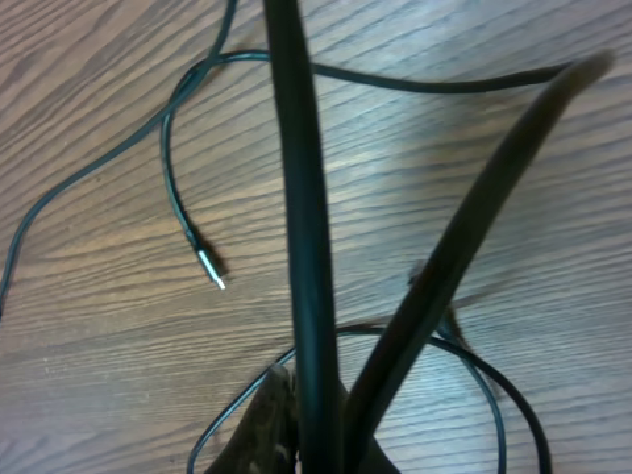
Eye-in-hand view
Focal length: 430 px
| deeper object, the spot at (45, 331) vs the spot at (603, 304) | The spot at (45, 331) |
| nearer to lens (the spot at (54, 62) / the spot at (246, 402)) | The spot at (54, 62) |
| Distance (the spot at (603, 304), the spot at (184, 303)) | 25.3 centimeters |
| camera-to-spot at (127, 311) distance | 31.4 centimeters |
